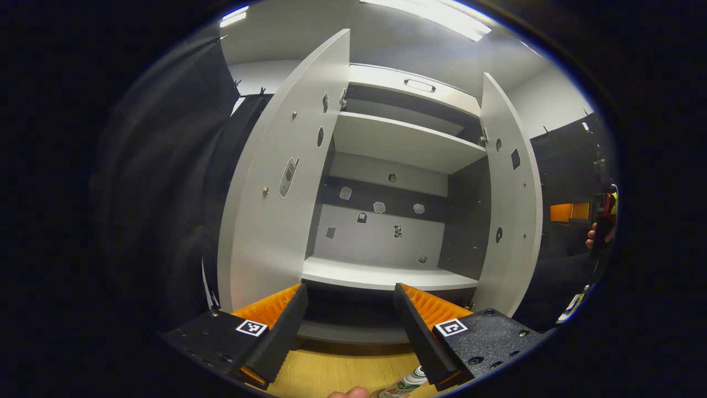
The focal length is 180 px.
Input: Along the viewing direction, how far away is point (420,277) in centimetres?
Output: 43
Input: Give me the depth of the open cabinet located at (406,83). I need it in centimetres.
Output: 45
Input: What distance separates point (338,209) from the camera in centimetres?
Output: 62
